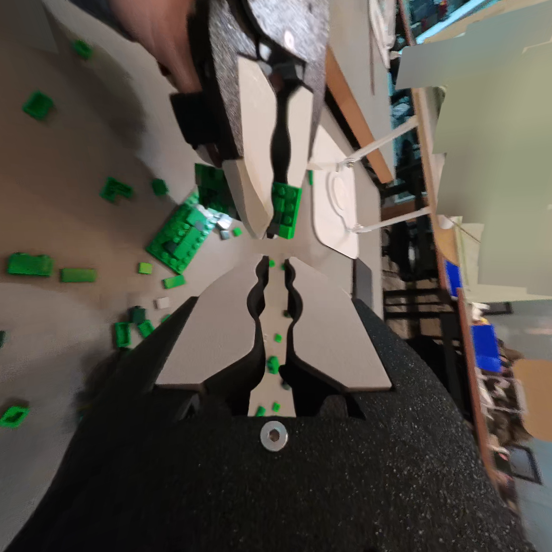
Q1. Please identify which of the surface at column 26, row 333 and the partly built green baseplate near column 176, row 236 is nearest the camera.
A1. surface at column 26, row 333

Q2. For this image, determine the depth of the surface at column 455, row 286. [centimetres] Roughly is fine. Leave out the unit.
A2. 151

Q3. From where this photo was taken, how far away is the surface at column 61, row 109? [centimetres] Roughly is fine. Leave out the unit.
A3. 14

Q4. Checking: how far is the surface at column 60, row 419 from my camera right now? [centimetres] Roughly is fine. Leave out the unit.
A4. 13

